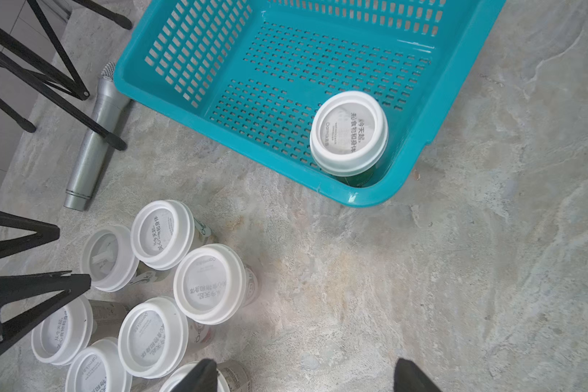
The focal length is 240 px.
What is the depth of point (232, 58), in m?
0.383
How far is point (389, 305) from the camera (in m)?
0.255
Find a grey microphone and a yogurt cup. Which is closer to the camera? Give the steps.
Grey microphone: pixel (111, 102), depth ≈ 41.3 cm
Yogurt cup: pixel (215, 283), depth ≈ 23.6 cm
Depths: 23.6 < 41.3
Answer: yogurt cup
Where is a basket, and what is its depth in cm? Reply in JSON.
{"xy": [237, 67], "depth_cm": 38.3}
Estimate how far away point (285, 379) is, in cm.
26.9
